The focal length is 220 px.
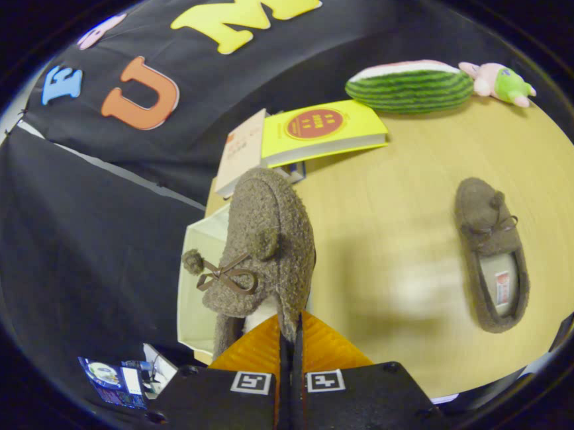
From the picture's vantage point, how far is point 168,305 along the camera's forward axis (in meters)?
0.842

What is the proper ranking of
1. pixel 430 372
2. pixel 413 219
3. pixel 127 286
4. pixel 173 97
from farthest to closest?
1. pixel 127 286
2. pixel 173 97
3. pixel 413 219
4. pixel 430 372

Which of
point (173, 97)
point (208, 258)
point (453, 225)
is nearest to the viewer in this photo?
point (453, 225)

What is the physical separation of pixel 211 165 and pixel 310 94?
501mm

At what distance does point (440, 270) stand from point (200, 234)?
44.5 cm

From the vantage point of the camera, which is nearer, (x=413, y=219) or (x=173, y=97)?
(x=413, y=219)

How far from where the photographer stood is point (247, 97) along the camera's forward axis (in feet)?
1.847

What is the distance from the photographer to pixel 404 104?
34.4 cm

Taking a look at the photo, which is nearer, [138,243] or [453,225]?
[453,225]

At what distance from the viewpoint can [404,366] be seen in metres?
0.199

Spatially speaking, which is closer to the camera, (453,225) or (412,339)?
(412,339)

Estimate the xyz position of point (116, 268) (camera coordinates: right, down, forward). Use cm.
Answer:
(-74.6, 24.4, 70.4)

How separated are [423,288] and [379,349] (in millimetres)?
122

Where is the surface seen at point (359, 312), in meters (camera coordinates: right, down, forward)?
(0.112, 0.171, 0.290)

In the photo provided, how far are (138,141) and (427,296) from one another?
1005 mm

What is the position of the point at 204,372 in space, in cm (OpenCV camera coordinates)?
(-3.4, 7.1, 6.0)

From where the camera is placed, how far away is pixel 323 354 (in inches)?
3.26

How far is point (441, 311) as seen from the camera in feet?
0.706

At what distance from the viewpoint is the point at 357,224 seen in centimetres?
37.2

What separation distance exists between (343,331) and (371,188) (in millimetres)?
297

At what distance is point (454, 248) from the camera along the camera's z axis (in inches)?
9.71

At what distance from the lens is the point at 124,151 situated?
685mm

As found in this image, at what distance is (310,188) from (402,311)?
34.1 cm
